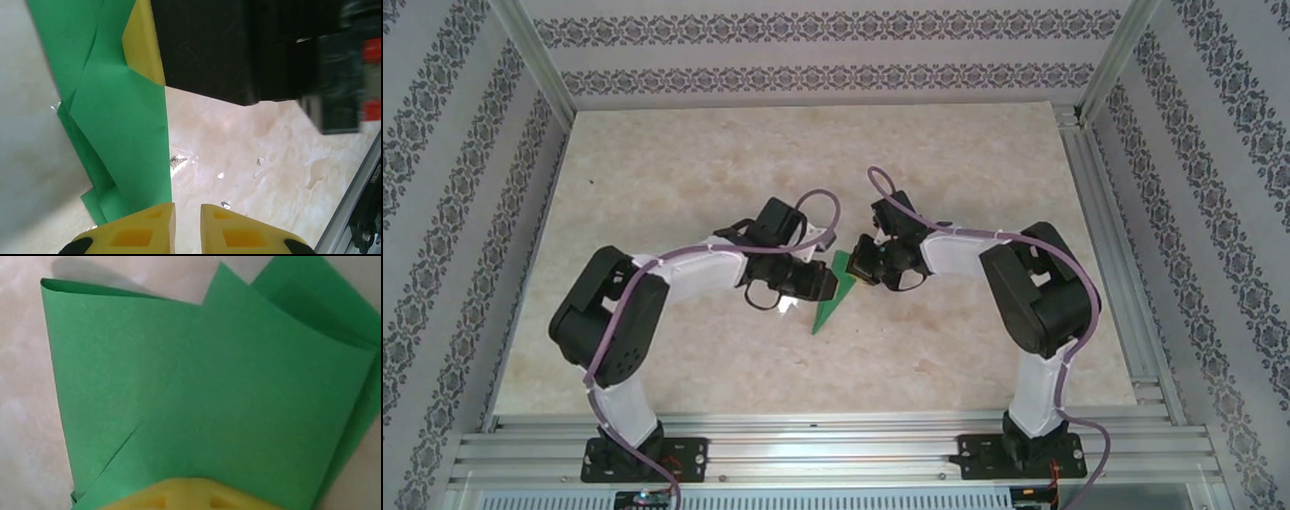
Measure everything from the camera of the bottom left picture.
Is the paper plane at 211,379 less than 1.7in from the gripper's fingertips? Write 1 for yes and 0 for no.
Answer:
1
